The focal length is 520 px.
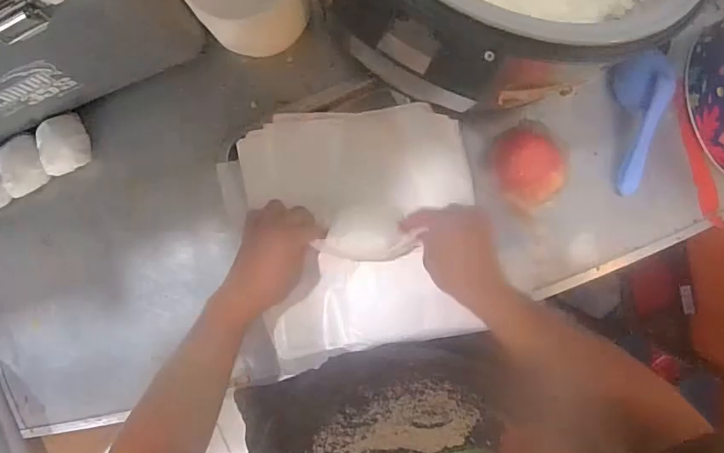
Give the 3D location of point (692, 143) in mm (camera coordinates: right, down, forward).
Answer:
(494, -119, 656)

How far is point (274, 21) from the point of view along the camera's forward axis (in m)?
0.52

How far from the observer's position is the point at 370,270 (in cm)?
63.1

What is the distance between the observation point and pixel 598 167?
0.65 meters

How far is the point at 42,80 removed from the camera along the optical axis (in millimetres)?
443

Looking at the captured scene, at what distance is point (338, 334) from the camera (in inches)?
24.78

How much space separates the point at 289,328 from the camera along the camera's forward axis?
62.6 centimetres

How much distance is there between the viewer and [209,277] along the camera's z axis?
2.098ft

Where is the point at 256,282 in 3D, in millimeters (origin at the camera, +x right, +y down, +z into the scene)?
(-108, 57, 524)

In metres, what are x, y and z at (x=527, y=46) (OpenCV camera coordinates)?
(0.115, -0.124, 0.334)

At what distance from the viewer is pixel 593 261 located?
65.0 cm

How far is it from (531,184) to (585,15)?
0.765ft

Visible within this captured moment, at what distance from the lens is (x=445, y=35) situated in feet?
1.09
